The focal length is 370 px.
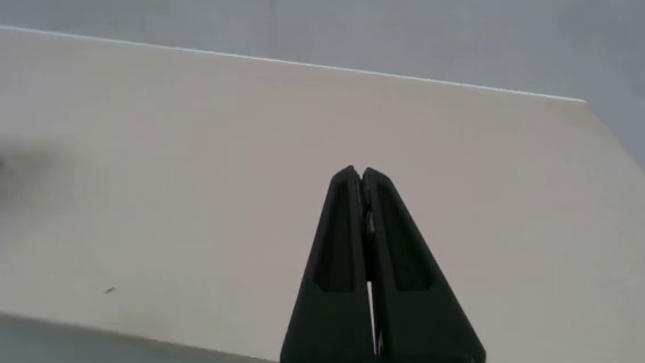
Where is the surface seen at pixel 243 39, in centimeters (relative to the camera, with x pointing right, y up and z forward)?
(-15.3, 27.4, 72.0)

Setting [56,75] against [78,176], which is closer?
[78,176]

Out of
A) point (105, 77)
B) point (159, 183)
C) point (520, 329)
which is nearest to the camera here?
point (520, 329)

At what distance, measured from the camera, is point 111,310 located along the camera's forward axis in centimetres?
34.0

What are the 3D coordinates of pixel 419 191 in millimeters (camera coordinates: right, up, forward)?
(122, -12, 459)

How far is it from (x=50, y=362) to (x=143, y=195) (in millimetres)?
185

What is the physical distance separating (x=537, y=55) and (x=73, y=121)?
0.761 meters

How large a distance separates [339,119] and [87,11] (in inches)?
22.20

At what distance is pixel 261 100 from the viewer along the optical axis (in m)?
0.586

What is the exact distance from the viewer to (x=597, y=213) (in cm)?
44.4

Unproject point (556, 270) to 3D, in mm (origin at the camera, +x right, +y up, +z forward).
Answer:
(251, -96, 384)

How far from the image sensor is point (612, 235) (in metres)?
0.422

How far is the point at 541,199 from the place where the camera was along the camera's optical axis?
0.459 m

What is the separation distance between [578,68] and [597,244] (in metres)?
0.390

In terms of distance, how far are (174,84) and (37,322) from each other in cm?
39.8

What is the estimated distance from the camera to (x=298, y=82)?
0.629 meters

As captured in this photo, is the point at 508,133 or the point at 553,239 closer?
the point at 553,239

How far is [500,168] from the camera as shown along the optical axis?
0.496m

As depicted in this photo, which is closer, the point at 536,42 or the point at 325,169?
the point at 325,169

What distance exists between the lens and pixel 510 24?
24.37 inches

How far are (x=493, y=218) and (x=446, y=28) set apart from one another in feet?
1.235

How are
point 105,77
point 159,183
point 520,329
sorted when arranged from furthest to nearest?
point 105,77 → point 159,183 → point 520,329

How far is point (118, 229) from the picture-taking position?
403 mm
